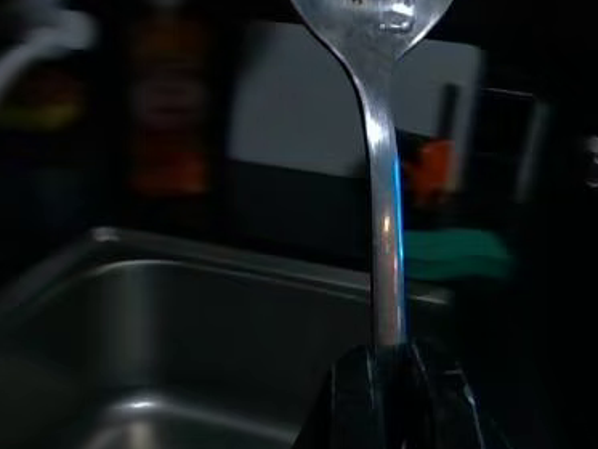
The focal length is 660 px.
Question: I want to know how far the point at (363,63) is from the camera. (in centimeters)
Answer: 13.7 centimeters

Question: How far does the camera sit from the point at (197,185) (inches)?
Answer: 30.0 inches

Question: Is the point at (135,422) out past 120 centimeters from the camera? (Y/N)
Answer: N

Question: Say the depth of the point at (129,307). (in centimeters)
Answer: 68.3 centimeters

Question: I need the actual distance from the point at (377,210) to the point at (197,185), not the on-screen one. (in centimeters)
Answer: 65.4 centimeters

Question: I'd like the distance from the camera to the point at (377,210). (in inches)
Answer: 4.8 inches

